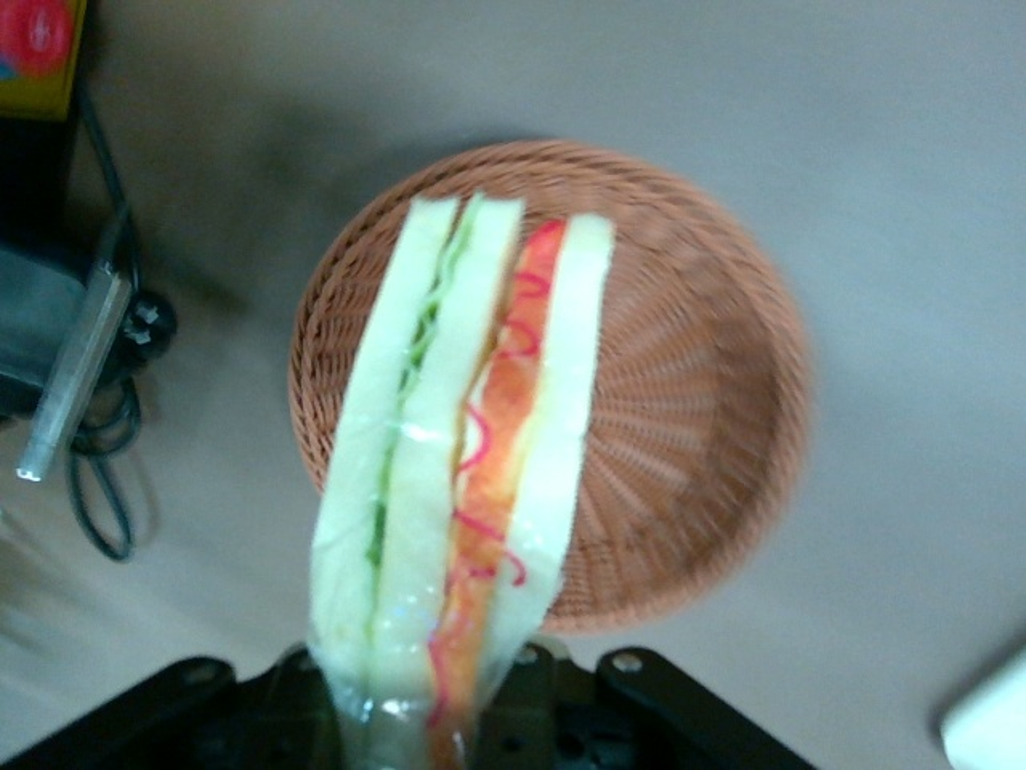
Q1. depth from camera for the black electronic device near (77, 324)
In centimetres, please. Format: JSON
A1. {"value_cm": 34.5}

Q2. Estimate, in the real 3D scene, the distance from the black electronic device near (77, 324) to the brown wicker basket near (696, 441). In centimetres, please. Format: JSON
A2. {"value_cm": 36.4}

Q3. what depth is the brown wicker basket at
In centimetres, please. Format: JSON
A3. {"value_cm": 38.2}

